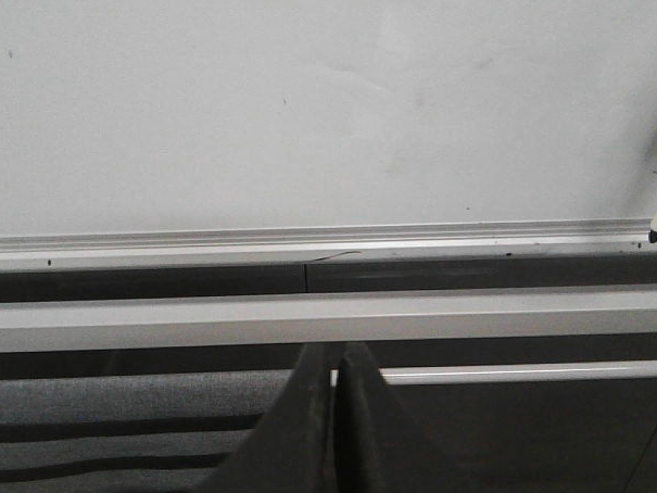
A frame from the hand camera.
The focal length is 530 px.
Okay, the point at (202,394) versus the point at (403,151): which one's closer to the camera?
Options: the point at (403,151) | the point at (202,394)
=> the point at (403,151)
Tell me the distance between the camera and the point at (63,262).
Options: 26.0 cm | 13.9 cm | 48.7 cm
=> 26.0 cm
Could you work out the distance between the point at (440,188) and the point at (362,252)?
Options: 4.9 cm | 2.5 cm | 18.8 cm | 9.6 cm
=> 4.9 cm
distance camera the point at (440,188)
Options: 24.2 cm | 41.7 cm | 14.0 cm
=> 24.2 cm
